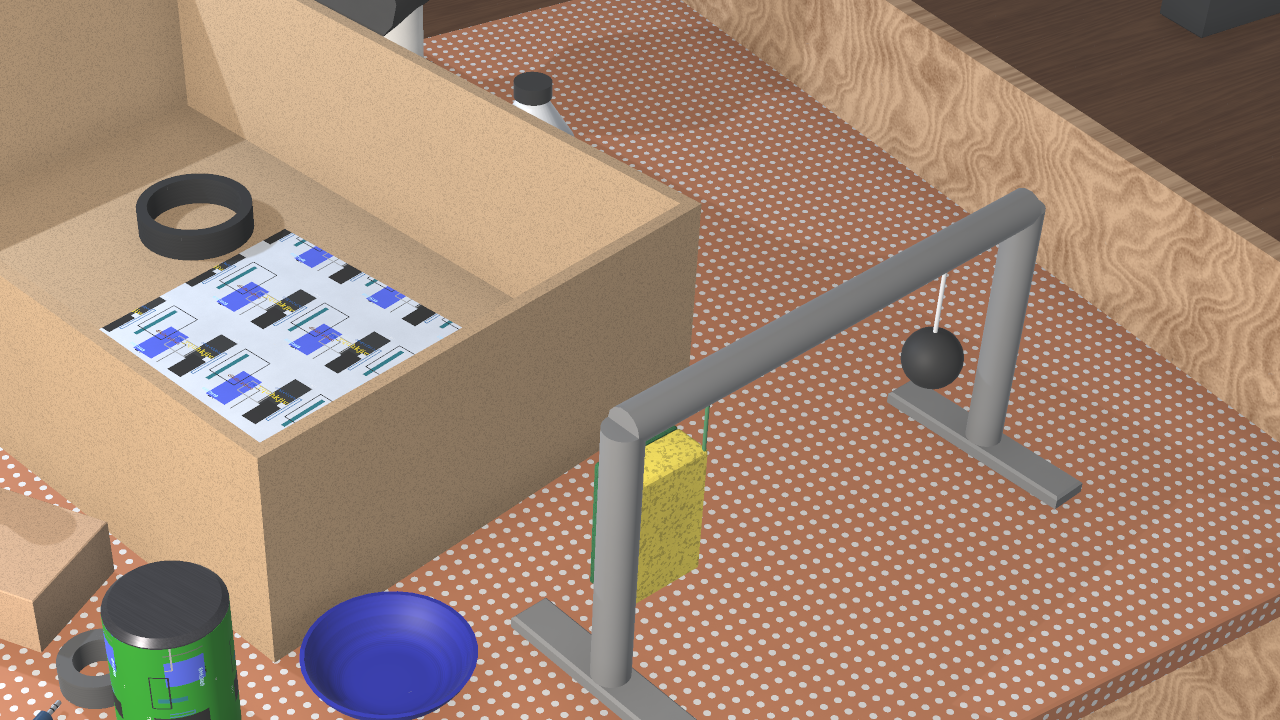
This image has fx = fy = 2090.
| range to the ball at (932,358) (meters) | 1.40 |
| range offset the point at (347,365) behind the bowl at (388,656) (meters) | 0.24 |
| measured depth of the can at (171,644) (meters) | 1.20 |
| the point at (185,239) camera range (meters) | 1.67 |
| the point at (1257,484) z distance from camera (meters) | 1.52 |
